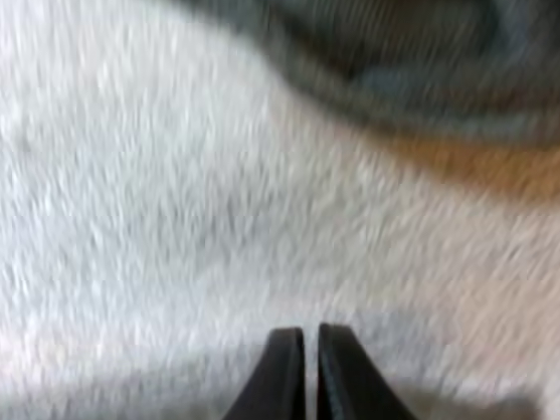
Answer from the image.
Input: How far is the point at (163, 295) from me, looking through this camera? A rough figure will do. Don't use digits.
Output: Seventeen centimetres
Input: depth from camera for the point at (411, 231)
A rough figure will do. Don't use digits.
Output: Sixteen centimetres
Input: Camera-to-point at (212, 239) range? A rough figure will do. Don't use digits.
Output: Seventeen centimetres
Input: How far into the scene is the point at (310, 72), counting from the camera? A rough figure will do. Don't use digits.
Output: Sixteen centimetres
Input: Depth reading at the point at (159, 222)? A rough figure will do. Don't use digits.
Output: Seventeen centimetres
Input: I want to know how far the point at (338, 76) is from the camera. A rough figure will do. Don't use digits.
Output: Sixteen centimetres
